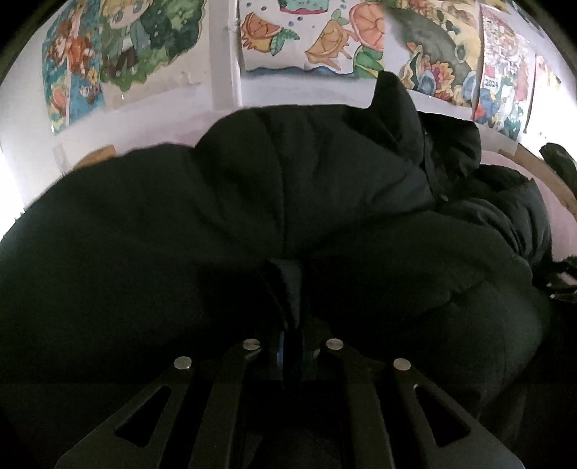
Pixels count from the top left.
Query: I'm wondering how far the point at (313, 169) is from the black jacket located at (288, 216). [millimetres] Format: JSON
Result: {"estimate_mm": 48}
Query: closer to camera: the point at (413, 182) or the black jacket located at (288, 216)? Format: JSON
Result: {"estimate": "black jacket located at (288, 216)"}
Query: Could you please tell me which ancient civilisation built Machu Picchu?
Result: The Inca
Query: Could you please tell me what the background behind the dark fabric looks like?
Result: White with colourful printed pictures
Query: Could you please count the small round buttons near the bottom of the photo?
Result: There are four small round buttons.
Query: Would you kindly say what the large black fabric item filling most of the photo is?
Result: It is a black garment, such as a jacket or shirt.
